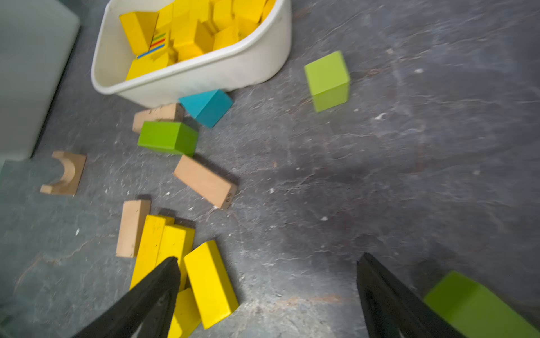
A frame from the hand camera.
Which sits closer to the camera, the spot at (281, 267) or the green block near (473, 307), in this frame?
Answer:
the green block near (473, 307)
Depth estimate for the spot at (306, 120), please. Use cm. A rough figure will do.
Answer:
19 cm
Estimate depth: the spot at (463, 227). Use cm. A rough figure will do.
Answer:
13 cm
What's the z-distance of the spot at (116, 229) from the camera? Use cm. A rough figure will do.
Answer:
25 cm
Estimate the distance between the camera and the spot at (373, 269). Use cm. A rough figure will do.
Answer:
8 cm
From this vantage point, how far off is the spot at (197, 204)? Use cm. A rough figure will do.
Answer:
21 cm
